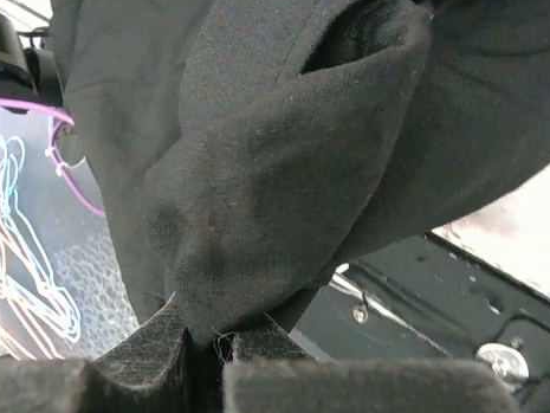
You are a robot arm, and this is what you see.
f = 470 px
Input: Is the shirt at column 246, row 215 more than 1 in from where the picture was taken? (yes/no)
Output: yes
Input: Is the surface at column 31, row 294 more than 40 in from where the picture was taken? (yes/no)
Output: no
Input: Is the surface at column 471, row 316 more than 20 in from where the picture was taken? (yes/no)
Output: no
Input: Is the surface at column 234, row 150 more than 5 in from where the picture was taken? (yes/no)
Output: no
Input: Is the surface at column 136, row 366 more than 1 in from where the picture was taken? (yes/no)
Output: yes
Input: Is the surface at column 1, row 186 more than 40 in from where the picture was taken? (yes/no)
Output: no
